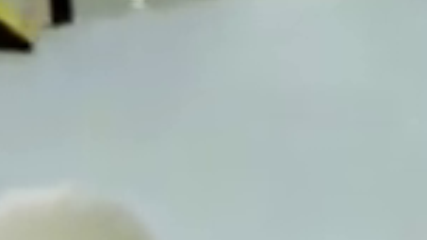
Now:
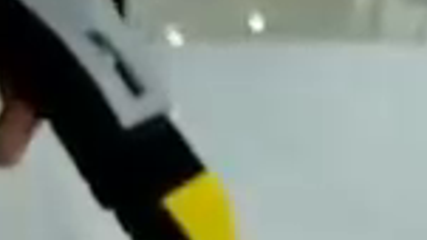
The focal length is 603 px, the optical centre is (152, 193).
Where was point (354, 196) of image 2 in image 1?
[315, 96]
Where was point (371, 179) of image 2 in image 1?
[323, 84]
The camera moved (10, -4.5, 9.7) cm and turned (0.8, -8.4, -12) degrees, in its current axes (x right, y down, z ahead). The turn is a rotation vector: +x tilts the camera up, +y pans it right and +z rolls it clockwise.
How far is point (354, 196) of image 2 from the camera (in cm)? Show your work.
In image 1: (315, 96)
Lens distortion: too large to triangulate
Estimated depth ≈ 43.6 cm
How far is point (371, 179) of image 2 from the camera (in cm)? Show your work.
In image 1: (323, 84)
Lens distortion: too large to triangulate
Estimated depth ≈ 45.9 cm
